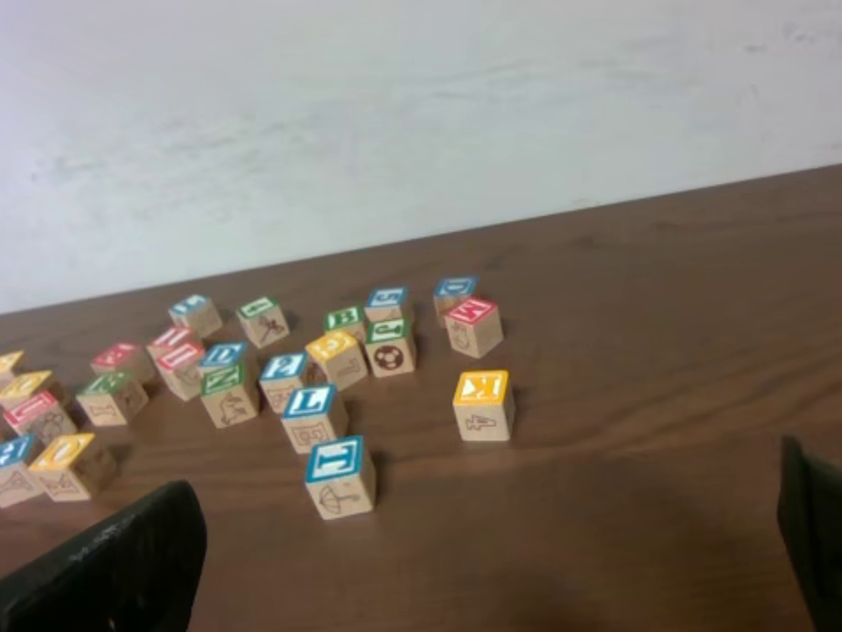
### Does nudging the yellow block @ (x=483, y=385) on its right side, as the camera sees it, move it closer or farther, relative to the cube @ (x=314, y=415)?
Closer.

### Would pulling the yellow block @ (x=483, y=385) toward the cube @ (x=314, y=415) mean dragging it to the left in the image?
Yes.

